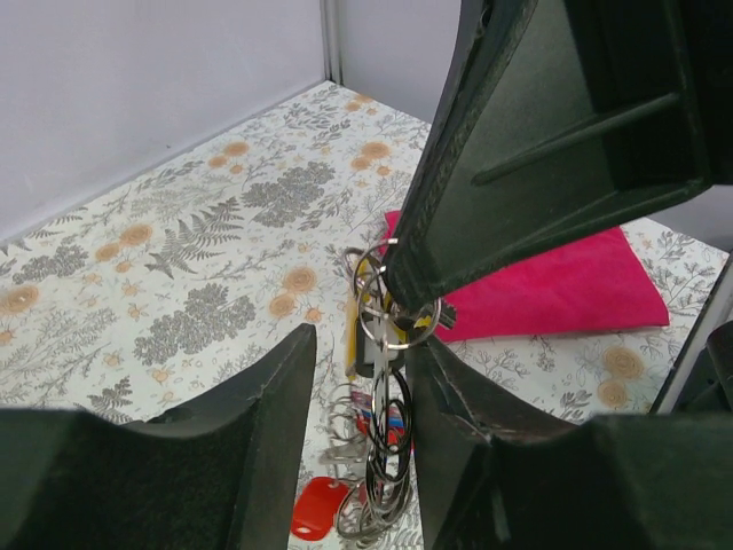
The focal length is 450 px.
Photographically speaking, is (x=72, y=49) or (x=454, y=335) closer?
(x=454, y=335)

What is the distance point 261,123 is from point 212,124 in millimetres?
81

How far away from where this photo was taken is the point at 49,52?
53.0 centimetres

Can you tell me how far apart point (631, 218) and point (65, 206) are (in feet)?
2.331

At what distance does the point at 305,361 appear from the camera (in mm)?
122

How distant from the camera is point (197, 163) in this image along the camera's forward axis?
68.0 centimetres

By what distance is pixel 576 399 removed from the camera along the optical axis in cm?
42.2

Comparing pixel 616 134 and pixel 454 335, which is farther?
pixel 454 335

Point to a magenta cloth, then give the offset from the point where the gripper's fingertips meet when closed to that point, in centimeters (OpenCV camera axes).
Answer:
(550, 287), offset (20.3, -1.2, 34.0)

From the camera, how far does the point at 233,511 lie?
6.3 cm

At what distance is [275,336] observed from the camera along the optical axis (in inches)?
18.62

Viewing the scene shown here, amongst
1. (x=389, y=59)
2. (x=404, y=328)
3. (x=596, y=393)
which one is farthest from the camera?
(x=389, y=59)

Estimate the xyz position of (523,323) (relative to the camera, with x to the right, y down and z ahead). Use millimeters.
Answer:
(162, 45, 465)

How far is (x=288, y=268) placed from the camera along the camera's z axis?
0.536 m

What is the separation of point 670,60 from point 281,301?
445 mm

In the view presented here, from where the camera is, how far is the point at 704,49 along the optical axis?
0.093 metres

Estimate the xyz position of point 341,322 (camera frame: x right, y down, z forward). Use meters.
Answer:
(-0.030, 0.045, 0.484)

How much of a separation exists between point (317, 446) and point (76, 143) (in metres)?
0.529
